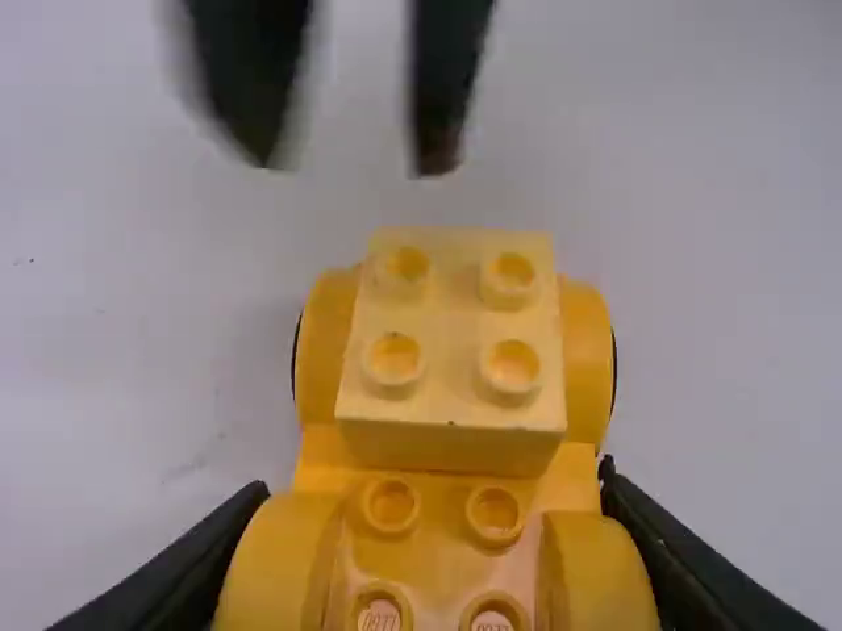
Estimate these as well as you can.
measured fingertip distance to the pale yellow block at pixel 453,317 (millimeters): 39
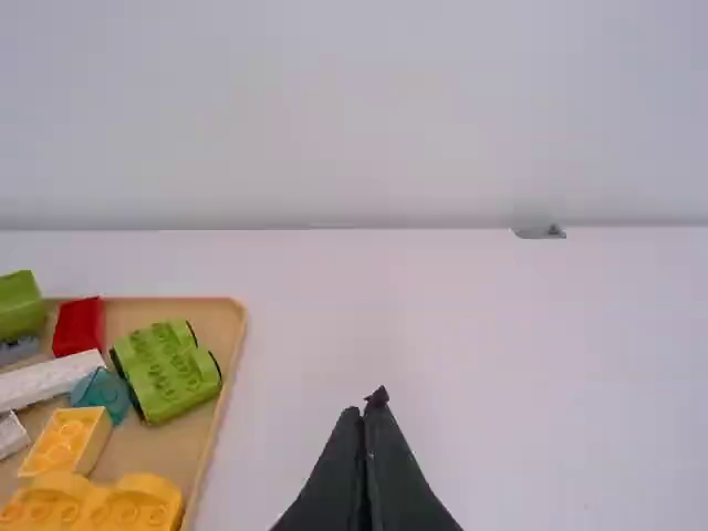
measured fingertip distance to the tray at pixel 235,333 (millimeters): 321
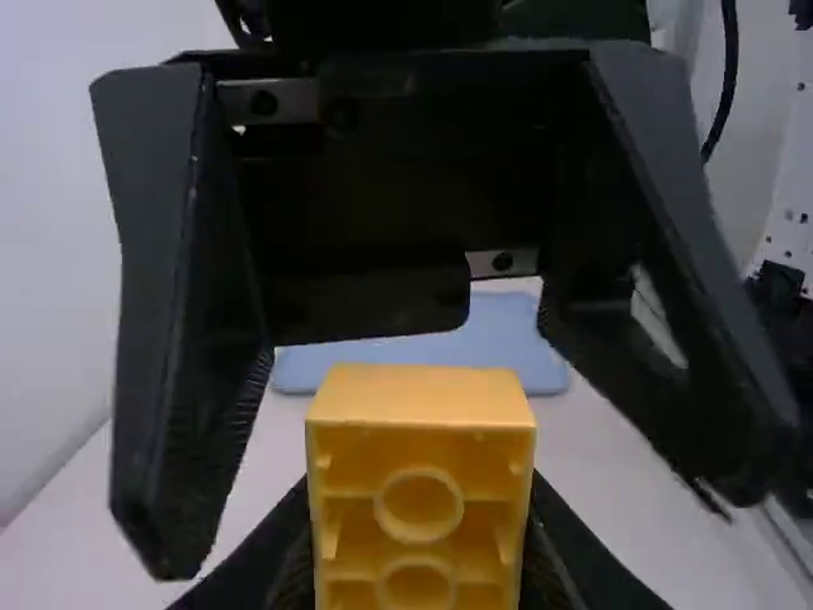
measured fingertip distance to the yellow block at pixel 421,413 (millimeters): 27
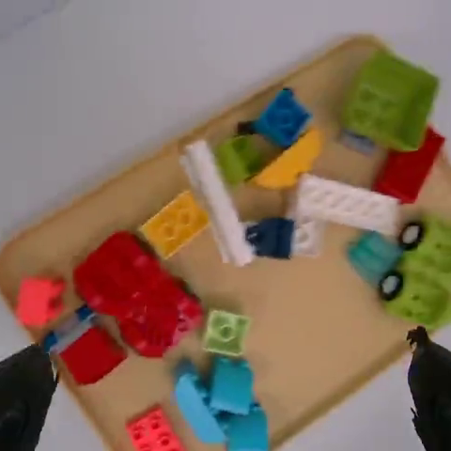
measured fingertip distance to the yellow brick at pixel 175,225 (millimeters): 197
